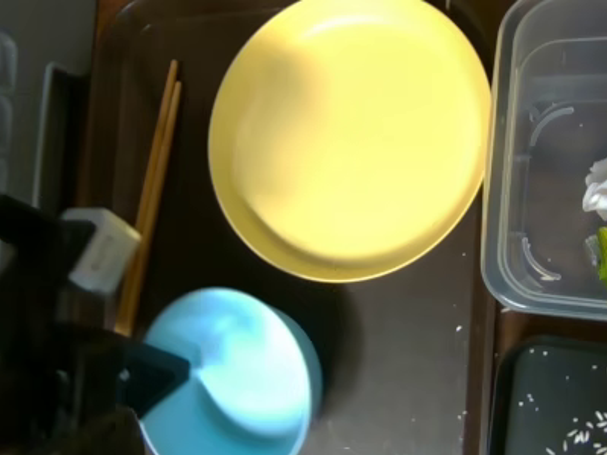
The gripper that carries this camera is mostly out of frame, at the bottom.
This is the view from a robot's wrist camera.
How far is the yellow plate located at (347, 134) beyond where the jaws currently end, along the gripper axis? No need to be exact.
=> ~26 cm.
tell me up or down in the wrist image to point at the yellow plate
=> Up.
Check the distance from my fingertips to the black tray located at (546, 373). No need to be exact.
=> ~22 cm.
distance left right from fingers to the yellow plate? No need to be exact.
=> Left 2 cm.
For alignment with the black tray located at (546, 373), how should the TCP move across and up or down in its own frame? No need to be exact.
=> Right 10 cm, down 10 cm.
